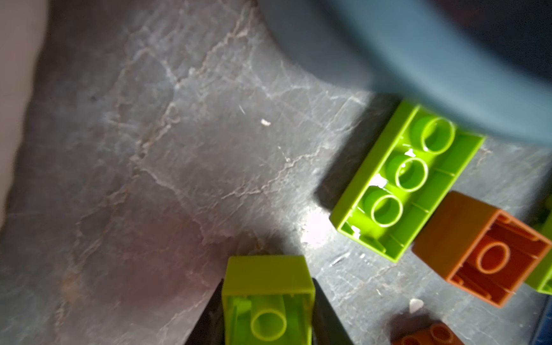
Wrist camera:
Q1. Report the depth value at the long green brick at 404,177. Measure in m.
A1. ~0.093m

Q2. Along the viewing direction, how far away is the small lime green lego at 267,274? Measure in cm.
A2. ~8.1cm

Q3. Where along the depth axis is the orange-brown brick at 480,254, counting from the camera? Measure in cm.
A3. ~9.0cm

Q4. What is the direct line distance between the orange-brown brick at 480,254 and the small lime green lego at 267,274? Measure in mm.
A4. ~86mm

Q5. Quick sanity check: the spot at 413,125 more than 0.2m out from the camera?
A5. nope

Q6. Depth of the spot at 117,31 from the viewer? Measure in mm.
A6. ~71mm

